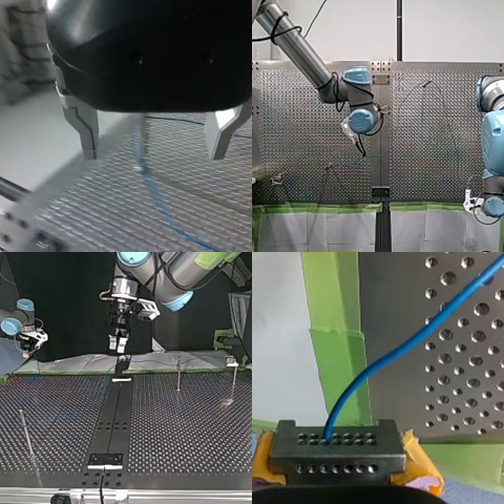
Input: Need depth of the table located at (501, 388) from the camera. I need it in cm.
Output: Around 28.6 cm.
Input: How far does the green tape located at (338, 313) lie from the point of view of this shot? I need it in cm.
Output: The depth is 27.5 cm.
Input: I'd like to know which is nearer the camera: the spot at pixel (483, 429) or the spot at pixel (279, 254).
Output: The nearer one is the spot at pixel (279, 254).
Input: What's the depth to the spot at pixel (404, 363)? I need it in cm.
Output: Maybe 29.1 cm.
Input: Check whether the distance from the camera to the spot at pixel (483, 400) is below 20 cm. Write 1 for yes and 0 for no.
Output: 0
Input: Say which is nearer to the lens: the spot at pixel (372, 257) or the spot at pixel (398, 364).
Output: The spot at pixel (372, 257) is closer to the camera.
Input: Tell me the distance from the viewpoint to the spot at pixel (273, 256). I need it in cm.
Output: 25.8 cm.
